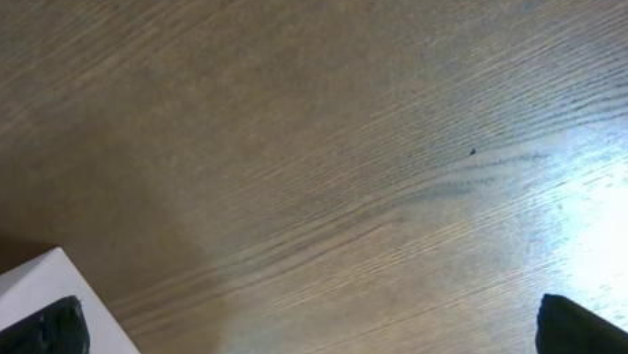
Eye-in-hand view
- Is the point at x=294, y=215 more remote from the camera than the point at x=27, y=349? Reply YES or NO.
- YES
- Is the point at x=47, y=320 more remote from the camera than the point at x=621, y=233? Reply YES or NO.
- NO
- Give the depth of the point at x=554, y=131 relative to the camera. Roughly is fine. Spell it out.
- twenty-seven centimetres
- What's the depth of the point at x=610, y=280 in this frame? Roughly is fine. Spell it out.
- thirty centimetres
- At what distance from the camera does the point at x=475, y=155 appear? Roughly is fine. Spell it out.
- twenty-eight centimetres
